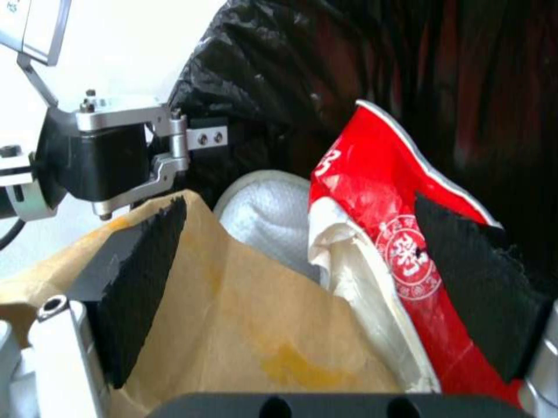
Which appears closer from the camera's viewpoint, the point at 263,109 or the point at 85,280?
the point at 85,280

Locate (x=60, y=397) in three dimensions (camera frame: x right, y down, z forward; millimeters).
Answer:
(-44, 29, 56)

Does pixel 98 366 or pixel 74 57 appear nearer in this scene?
pixel 98 366

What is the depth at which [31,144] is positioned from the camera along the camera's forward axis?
5.39 inches

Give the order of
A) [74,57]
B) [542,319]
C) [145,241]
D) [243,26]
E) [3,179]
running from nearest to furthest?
[542,319] → [145,241] → [3,179] → [243,26] → [74,57]

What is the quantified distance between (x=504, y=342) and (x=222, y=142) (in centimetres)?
16.4

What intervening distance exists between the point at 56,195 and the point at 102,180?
0.106ft

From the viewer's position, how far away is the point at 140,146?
0.519ft

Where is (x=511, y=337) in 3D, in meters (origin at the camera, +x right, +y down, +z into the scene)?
(0.063, 0.026, 0.076)

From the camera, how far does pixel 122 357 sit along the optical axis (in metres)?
0.077

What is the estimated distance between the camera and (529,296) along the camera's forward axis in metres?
0.070

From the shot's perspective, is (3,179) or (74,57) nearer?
(3,179)

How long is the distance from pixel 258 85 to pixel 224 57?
0.97 inches

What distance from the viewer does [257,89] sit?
187 mm

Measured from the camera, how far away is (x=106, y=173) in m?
0.143

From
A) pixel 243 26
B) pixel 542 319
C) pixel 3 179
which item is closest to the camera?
pixel 542 319

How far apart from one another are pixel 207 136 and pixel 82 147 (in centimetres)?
7.1

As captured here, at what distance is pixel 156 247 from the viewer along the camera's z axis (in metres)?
0.098

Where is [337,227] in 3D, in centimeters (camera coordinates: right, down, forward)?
(3.3, 0.8, 15.9)

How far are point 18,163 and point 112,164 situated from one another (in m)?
0.038

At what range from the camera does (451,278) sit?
0.325ft

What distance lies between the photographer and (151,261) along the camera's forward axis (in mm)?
94
